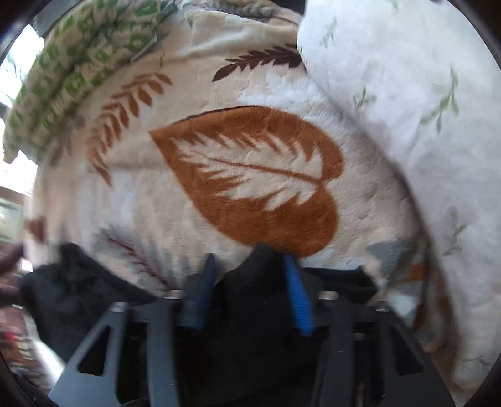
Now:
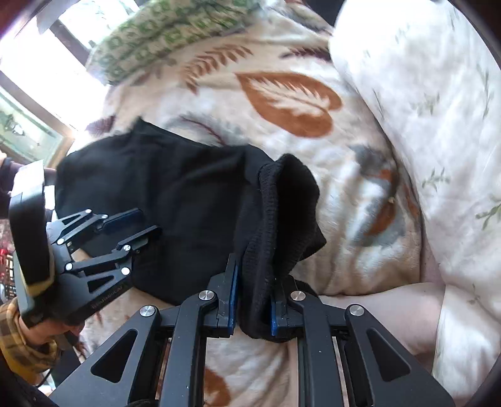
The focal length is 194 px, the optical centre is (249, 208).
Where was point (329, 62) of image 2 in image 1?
[299, 68]
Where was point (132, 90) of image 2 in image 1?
[51, 176]
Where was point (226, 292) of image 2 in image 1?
on the gripper
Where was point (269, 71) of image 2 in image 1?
[204, 114]
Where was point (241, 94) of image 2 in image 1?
[170, 178]
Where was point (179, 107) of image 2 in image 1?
[97, 213]
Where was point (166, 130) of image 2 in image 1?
[95, 261]
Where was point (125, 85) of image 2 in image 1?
[44, 166]
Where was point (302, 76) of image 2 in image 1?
[261, 112]
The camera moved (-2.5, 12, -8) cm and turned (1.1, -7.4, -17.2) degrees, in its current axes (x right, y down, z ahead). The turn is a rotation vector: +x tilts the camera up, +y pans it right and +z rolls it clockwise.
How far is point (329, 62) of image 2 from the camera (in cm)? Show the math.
Match in image 1: (299, 68)
Lens distortion: too large to triangulate
Estimated depth ≈ 21.9 cm
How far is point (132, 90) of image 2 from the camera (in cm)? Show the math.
Match in image 1: (51, 176)
Lens distortion: too large to triangulate
Estimated depth ≈ 32.3 cm
